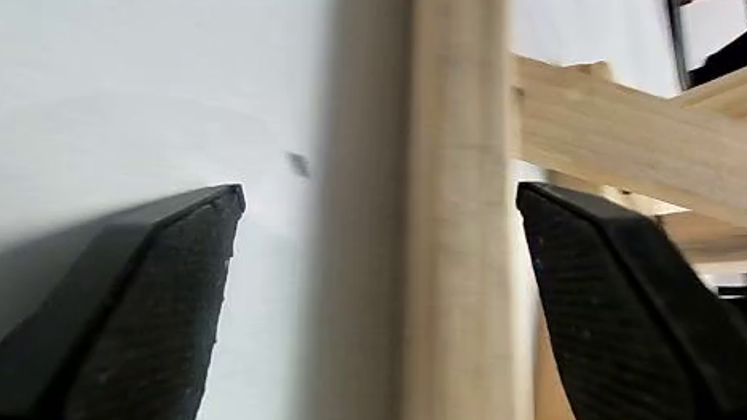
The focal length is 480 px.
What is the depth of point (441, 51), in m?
0.120
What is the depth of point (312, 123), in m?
0.126
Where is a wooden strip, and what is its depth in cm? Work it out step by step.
Location: (736, 173)
Endpoints: (673, 202), (700, 110)
Apparent span = sqrt((700 - 673)^2 + (202 - 110)^2) = 96 px
Actual span: about 3.2 cm
Distance = focal length * actual span / apparent span = 480 * 3.2 / 96 = 16.0 cm
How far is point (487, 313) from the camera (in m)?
0.105
